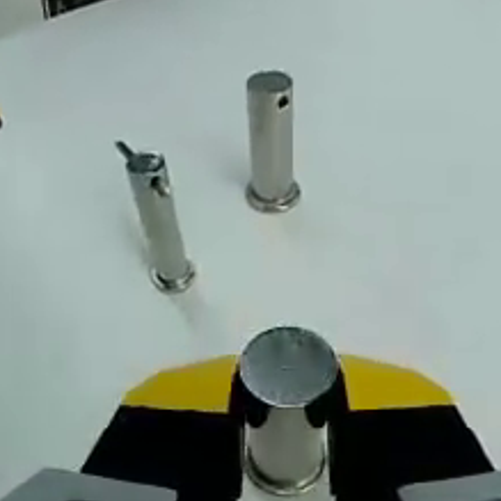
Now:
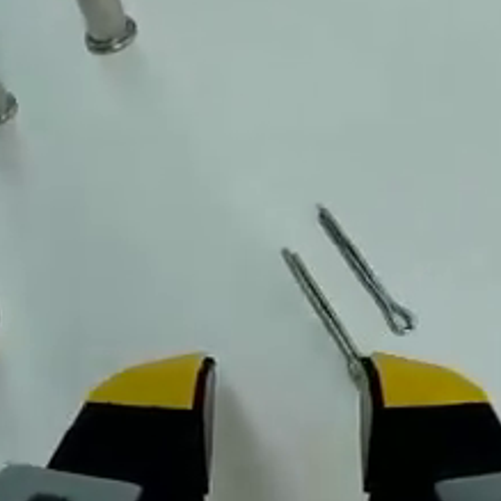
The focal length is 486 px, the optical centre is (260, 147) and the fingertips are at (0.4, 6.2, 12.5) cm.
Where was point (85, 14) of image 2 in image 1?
[256, 173]
